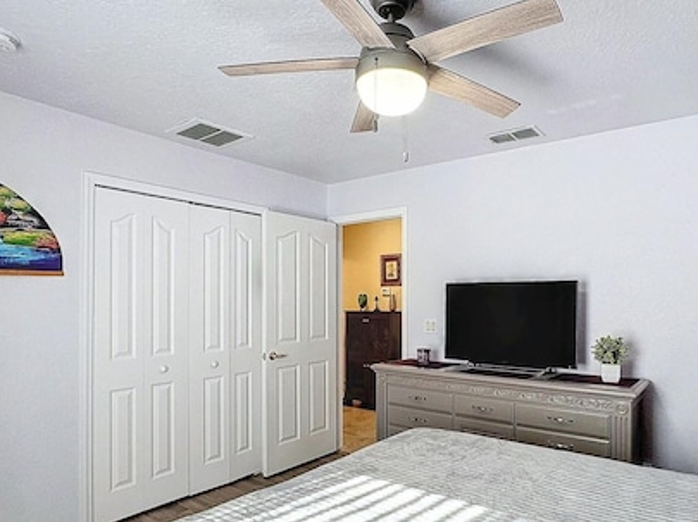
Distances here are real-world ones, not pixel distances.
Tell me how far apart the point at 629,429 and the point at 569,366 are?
0.63m

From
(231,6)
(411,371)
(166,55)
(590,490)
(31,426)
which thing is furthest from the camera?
(411,371)

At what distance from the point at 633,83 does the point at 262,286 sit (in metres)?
2.92

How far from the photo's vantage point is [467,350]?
11.7ft

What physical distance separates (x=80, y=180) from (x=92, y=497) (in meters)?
1.91

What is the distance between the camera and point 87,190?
3.24 metres

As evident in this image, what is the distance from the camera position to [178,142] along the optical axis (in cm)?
369

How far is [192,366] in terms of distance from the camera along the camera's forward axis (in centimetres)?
365

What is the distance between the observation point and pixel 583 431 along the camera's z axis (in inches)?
106

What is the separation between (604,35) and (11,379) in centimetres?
340

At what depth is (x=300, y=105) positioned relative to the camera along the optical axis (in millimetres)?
2929

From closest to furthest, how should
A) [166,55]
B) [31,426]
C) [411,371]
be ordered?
[166,55] < [31,426] < [411,371]

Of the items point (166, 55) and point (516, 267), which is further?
point (516, 267)

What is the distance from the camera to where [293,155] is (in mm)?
3913

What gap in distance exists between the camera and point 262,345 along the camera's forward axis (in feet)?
13.2

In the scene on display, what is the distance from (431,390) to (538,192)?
163 cm

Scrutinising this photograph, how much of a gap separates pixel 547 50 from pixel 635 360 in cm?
200

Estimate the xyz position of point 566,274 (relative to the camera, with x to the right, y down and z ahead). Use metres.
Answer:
(1.53, 0.10, 3.27)

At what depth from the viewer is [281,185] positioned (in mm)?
4370

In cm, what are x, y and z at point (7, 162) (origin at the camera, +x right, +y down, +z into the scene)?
(-178, -50, 296)

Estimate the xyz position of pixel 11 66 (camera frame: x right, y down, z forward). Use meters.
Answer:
(-1.55, -0.89, 2.64)

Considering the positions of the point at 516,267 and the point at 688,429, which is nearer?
the point at 688,429

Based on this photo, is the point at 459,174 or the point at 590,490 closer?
the point at 590,490
